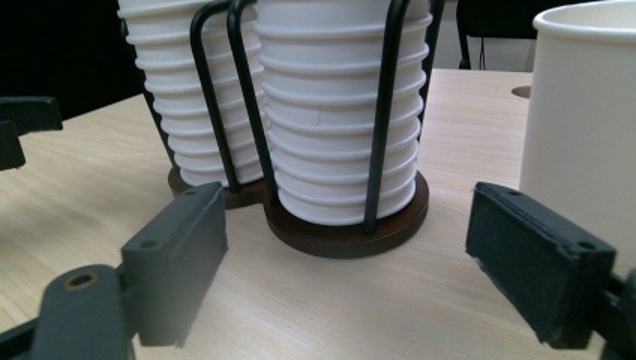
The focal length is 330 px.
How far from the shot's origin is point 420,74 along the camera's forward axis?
0.156 meters

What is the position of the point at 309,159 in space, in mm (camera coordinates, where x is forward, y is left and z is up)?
(158, 3, 10)

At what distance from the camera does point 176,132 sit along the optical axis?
0.209 meters

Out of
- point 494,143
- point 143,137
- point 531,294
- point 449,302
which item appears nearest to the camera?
point 531,294

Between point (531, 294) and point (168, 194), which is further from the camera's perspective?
point (168, 194)

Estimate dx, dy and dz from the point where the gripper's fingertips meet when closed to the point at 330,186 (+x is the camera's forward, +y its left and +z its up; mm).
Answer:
(50, 2, 5)

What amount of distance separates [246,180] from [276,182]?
49 millimetres

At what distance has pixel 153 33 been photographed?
17.6 centimetres

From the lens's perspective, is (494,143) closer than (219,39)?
No

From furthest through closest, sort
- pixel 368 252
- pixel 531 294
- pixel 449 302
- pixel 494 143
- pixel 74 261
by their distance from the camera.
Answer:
pixel 494 143 > pixel 74 261 > pixel 368 252 > pixel 449 302 > pixel 531 294

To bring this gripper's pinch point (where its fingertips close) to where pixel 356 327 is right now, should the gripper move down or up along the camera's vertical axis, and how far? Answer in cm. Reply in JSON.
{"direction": "down", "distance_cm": 5.5}

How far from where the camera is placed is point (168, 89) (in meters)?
0.191

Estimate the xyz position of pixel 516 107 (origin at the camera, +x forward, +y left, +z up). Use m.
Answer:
(0.334, -0.207, 0.076)

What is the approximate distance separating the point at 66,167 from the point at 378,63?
1.107 ft

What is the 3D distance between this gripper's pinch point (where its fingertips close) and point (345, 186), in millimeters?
50

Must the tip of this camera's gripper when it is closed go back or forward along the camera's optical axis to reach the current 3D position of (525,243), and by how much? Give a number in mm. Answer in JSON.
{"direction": "back", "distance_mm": 39}

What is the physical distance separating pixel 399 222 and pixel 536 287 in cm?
11.0

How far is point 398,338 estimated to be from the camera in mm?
134

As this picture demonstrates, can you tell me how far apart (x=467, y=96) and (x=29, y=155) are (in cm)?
49.7

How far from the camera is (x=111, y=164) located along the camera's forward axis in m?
0.317

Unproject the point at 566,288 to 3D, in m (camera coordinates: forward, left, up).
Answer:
(0.062, -0.048, -0.021)

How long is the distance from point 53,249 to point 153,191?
74 mm

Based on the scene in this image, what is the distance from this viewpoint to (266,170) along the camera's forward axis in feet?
0.635

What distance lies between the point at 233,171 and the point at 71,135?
0.310 meters

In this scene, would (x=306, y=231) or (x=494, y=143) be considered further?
(x=494, y=143)

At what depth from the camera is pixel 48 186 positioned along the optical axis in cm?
29.1

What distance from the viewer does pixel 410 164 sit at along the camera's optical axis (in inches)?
6.83
